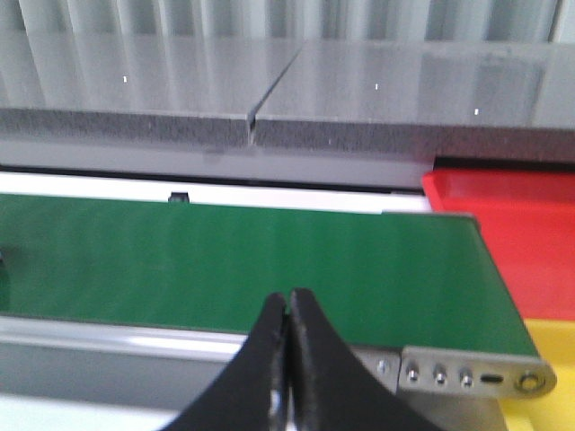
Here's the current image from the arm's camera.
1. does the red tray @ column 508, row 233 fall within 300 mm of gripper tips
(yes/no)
No.
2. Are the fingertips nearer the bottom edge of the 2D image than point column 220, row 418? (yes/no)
No.
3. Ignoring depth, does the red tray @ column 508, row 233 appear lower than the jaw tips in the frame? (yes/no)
No.
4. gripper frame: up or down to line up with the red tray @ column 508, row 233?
Down.
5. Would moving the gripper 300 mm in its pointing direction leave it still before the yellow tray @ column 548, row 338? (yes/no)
No.
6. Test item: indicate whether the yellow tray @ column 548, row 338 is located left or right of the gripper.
Right.
